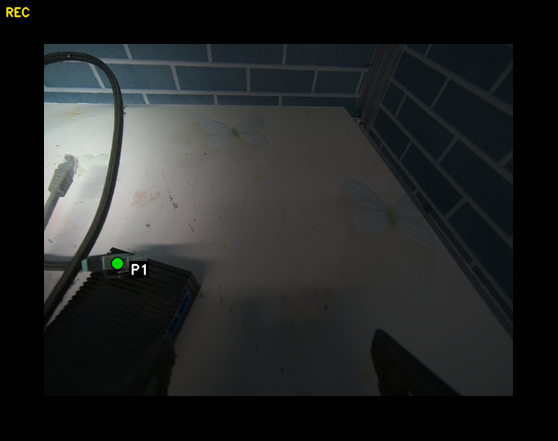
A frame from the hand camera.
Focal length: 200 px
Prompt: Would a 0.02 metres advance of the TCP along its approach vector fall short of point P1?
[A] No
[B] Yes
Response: B

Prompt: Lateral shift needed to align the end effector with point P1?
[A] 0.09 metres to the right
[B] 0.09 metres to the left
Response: B

